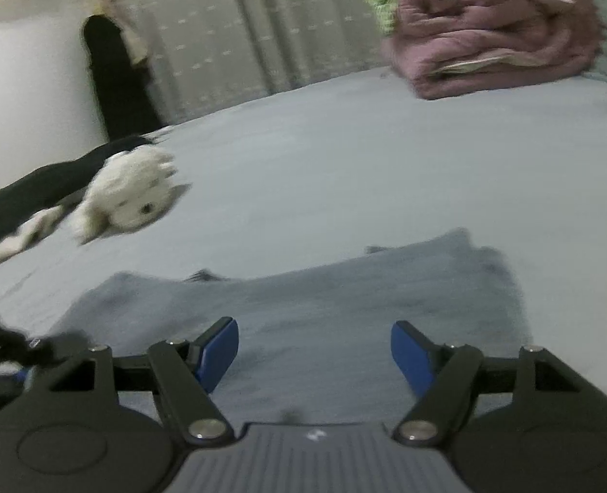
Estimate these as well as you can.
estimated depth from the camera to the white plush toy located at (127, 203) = 52.4 centimeters
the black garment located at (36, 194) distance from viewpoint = 76.1 centimeters
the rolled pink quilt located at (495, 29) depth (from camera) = 57.9 centimeters
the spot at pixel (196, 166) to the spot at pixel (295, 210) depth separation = 31.1 centimeters
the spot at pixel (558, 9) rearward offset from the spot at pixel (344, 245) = 17.9 centimeters
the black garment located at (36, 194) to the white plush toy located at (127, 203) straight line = 50.4 centimeters
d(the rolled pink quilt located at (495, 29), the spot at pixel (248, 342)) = 77.0 centimeters
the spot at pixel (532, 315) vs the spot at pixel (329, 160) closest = the spot at pixel (532, 315)
